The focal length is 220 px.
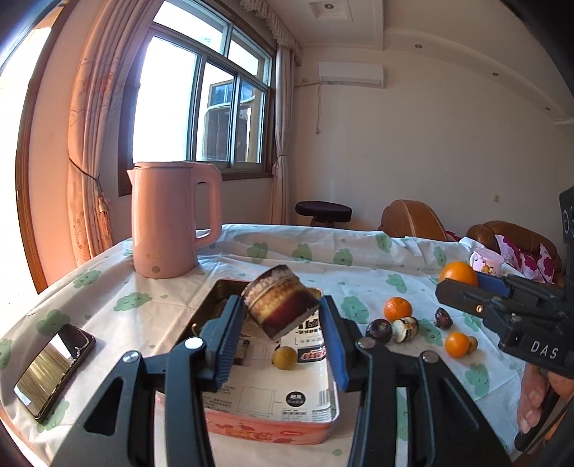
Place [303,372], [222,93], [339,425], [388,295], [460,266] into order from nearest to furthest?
[460,266]
[339,425]
[303,372]
[388,295]
[222,93]

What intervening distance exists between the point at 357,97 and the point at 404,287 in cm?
259.4

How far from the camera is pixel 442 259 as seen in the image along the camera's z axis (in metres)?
0.466

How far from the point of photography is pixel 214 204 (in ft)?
1.332

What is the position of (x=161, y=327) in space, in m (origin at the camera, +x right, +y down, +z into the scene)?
(-0.160, 0.109, 0.249)

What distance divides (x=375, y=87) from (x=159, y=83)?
7.645 feet

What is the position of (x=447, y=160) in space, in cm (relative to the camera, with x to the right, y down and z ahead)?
(197.1, -101.0, 189.3)

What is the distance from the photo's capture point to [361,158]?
2.308m

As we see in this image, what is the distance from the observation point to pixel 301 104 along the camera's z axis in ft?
7.619

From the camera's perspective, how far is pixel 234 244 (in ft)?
1.562

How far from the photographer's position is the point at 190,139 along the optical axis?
1.285 metres

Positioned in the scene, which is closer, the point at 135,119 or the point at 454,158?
the point at 135,119

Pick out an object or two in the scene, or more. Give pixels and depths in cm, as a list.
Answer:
- brown-banded cylindrical tin [280, 306]: 10.2 cm

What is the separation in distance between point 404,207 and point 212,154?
1557 mm

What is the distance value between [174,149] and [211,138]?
42.2 centimetres

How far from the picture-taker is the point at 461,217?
200.6cm

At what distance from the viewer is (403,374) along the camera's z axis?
0.061 metres

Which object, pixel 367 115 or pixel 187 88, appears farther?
pixel 367 115
